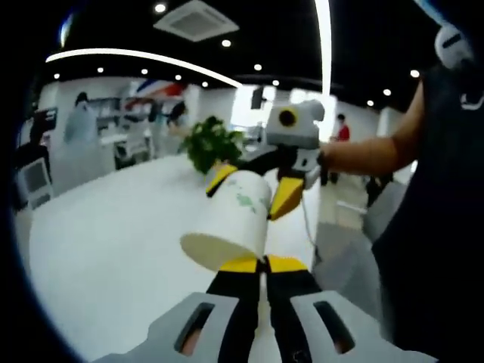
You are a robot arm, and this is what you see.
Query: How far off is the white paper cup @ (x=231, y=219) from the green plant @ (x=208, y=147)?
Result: approx 64.8cm
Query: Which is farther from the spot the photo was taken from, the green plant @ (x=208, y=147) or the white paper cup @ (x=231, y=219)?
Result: The green plant is further away.
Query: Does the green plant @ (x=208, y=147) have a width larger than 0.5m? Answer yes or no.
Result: no
